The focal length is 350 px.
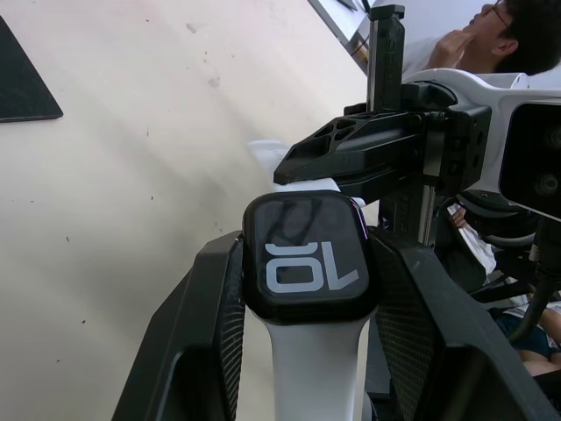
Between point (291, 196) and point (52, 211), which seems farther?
point (52, 211)

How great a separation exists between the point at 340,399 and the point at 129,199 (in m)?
0.142

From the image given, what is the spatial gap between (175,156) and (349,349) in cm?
16.9

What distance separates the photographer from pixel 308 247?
0.091 metres

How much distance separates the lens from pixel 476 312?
0.199 ft

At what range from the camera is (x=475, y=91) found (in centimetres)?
14.3

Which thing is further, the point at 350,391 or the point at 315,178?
the point at 315,178

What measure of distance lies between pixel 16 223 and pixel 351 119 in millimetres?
141

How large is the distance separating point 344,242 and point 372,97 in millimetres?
81

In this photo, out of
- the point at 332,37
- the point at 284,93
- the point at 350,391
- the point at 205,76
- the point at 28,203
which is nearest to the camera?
the point at 350,391

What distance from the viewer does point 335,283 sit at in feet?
0.274

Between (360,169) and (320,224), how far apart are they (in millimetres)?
41

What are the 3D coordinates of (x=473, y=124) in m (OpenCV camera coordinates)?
(0.078, -0.034, 0.134)

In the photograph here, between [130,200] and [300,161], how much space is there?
4.23 inches

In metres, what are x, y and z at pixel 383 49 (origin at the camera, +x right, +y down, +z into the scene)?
(0.043, -0.065, 0.138)

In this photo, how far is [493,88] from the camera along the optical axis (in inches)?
5.52

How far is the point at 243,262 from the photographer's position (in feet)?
0.299

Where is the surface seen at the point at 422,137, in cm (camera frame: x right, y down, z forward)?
(6.1, -3.1, 14.3)

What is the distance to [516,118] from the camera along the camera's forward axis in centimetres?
13.1

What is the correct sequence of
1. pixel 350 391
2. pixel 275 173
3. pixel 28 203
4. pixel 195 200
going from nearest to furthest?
pixel 350 391 → pixel 275 173 → pixel 28 203 → pixel 195 200

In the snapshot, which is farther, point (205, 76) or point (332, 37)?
point (332, 37)

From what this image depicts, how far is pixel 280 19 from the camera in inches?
18.30

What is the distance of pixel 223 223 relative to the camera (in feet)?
0.724
